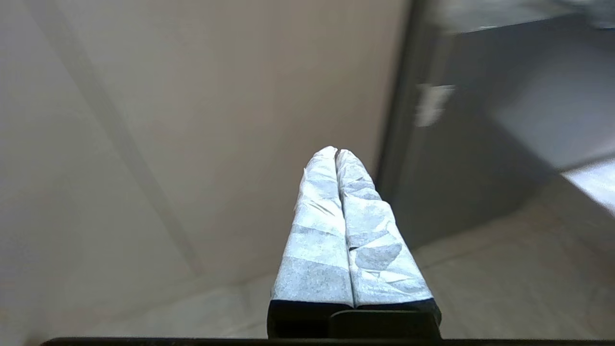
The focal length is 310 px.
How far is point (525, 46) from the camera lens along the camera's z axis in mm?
565

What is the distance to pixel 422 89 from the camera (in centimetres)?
60.9

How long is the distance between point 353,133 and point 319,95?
14.8cm

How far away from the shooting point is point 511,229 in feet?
3.669

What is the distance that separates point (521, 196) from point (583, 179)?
1.415 ft

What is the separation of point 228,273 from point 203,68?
691mm

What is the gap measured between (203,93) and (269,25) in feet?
0.500

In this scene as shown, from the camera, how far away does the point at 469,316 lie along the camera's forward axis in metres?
0.932

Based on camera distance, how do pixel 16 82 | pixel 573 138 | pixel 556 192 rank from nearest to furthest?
pixel 16 82 → pixel 573 138 → pixel 556 192

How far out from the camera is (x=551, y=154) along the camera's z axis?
35.64 inches

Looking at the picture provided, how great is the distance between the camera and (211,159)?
62.8cm

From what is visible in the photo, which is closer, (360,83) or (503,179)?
(360,83)

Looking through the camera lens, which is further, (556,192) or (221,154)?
(556,192)

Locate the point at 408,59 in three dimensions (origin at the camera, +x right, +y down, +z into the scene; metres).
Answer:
(0.204, -0.229, 0.614)

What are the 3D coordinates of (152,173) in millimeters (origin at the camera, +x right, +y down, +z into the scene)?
(-298, -5, 607)

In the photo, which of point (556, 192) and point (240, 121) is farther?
point (556, 192)

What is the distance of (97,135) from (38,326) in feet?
2.328

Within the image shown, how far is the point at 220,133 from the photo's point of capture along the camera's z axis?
0.587 meters

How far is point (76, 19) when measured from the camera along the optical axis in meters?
0.394

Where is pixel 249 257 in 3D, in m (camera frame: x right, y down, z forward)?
(-0.170, 0.250, 0.953)

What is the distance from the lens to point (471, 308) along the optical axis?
0.946 m

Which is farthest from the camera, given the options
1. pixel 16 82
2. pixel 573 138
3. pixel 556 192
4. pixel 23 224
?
pixel 556 192

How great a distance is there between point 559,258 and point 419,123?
0.832m
